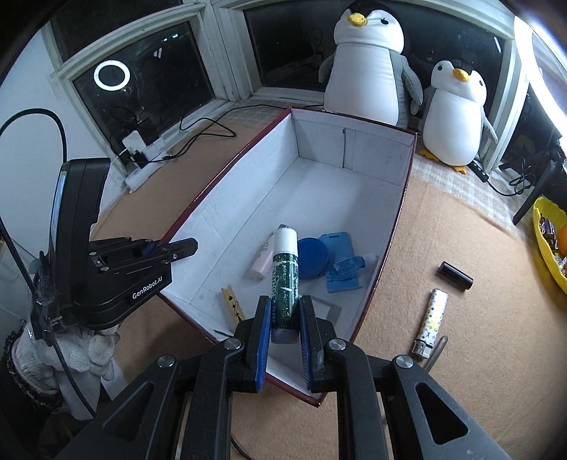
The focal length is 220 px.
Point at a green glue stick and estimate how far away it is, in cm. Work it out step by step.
Location: (284, 267)
Edge pixels: (271, 285), (298, 285)
Size in the image = 298 − 271 = 27 px
Physical size ≈ 1.5 cm
Distance = focal length × physical size / size in the image = 220 × 1.5 / 27 = 12.2 cm
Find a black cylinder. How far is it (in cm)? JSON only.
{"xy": [461, 280], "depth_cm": 20.5}
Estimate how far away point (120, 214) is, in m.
0.386
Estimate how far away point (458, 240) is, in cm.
24.2
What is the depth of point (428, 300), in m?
0.214
